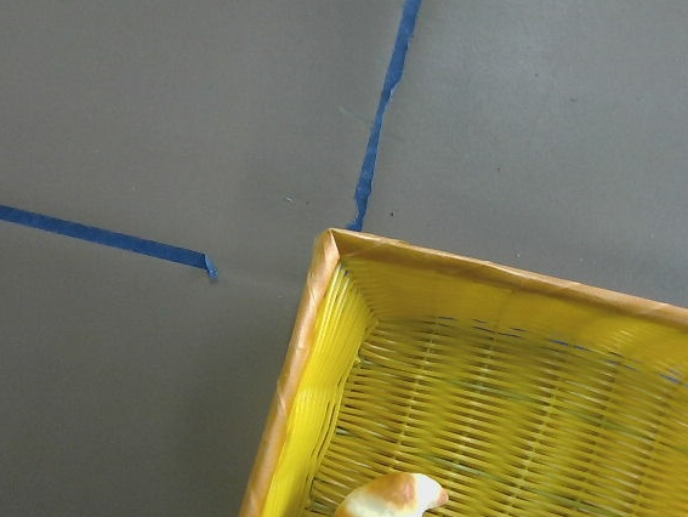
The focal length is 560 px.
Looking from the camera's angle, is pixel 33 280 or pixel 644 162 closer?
pixel 644 162

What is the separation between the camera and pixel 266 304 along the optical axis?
36.0cm

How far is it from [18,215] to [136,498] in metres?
0.203

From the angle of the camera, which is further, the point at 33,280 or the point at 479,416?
the point at 33,280

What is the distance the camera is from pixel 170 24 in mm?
390

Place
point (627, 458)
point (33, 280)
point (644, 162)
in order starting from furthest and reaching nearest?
point (33, 280)
point (644, 162)
point (627, 458)

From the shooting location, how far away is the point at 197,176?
0.375m

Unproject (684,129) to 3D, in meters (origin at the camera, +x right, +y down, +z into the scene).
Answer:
(0.215, -0.082, 0.350)

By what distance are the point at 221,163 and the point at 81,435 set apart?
7.75 inches

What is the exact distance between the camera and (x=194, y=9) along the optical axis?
390 mm

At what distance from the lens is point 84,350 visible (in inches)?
14.47

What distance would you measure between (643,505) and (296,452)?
0.202 m

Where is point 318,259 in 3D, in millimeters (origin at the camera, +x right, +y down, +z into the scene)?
(-13, 0, 288)

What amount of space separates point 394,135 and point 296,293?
0.121 meters

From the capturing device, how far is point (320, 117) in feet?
1.222

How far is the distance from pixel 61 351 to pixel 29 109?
0.550 ft

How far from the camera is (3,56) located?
15.70 inches

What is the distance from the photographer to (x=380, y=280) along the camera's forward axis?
30.4 centimetres

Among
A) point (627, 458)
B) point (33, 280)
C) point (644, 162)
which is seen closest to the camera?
point (627, 458)

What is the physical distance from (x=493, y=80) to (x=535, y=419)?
8.43 inches

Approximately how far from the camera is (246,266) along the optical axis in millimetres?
365

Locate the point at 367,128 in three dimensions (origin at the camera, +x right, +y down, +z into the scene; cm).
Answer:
(1.5, -8.5, 36.9)
